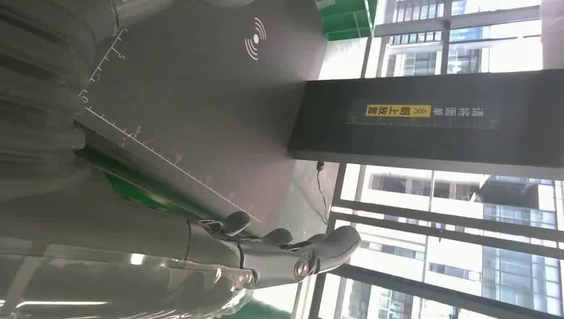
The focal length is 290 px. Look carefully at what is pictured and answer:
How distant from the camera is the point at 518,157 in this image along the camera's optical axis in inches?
14.26

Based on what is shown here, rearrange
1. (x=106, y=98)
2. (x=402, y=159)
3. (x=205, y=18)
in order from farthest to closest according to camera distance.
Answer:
(x=402, y=159) → (x=205, y=18) → (x=106, y=98)

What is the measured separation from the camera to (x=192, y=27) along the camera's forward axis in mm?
284

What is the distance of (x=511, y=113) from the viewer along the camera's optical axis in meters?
0.387

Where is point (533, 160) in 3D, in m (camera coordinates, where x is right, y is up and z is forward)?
(0.316, 0.003, 0.355)

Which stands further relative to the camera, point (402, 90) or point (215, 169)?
point (402, 90)

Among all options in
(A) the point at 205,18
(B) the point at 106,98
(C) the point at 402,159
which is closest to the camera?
(B) the point at 106,98

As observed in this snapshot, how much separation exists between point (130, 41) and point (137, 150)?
0.292ft

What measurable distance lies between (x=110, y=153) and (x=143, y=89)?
0.198 feet

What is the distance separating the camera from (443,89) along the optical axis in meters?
0.439

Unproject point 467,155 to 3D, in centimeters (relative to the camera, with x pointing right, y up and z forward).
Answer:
(25.3, 1.1, 38.6)

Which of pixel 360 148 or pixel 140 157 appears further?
pixel 360 148

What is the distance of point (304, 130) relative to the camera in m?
0.506

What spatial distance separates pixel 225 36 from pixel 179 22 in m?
0.071

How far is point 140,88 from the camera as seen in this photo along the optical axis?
24.0cm

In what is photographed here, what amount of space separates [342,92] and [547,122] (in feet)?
0.929

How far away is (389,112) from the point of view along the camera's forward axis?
45.7cm

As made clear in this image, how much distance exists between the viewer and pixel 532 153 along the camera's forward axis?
0.358m

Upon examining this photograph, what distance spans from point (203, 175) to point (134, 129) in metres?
0.097

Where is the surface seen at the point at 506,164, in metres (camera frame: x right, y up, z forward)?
(0.290, -0.002, 0.365)

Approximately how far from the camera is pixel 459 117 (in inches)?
16.20

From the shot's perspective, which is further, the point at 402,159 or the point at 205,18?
the point at 402,159

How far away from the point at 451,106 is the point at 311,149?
8.67 inches
